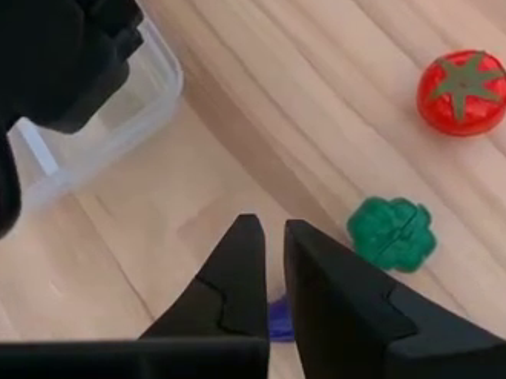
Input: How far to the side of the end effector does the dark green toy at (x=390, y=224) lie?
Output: 8.7 centimetres to the right
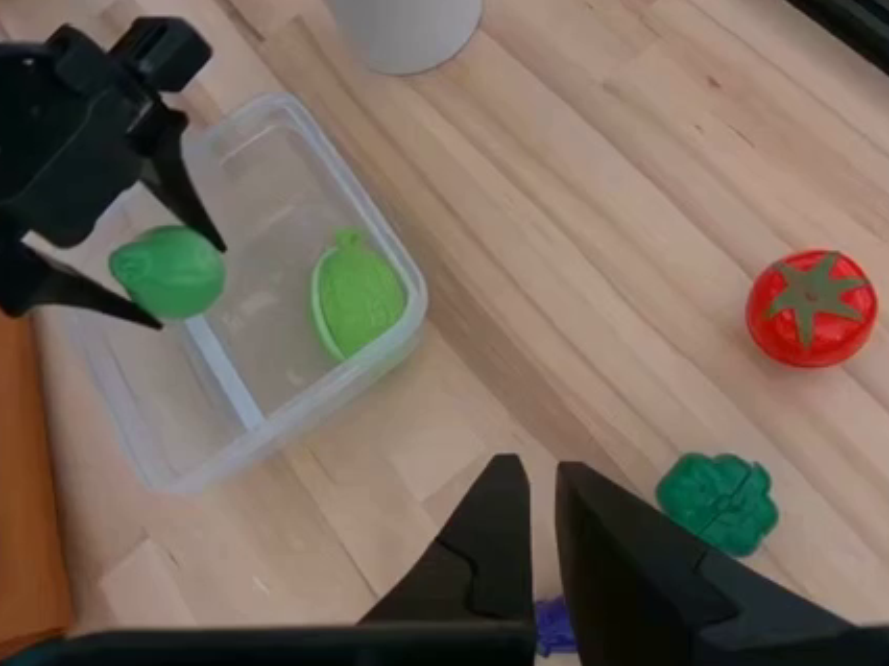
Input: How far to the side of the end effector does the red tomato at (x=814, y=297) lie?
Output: 14.4 centimetres to the right
